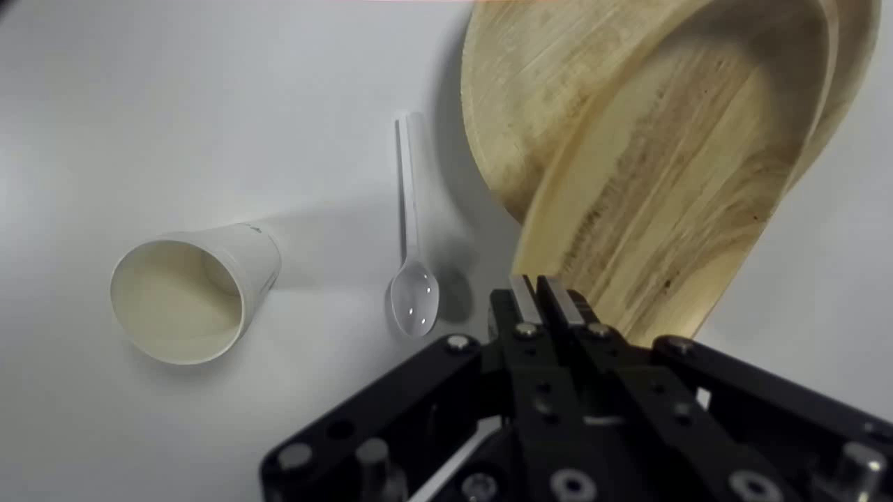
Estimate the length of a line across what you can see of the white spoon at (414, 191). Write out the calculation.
Physical span ≈ 16.7 cm
Endpoints: (414, 113), (414, 336)
Span in the image = 336 - 113 = 223 px
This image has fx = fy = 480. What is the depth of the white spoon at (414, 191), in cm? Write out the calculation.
Distance = focal length * physical span / span in the image = 480 * 16.7 / 223 = 35.9 cm
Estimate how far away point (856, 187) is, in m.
0.35
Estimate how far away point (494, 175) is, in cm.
30.5
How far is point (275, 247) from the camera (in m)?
0.36
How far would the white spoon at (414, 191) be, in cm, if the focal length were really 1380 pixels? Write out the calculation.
Distance = focal length * physical span / span in the image = 1380 * 16.7 / 223 = 103.3 cm
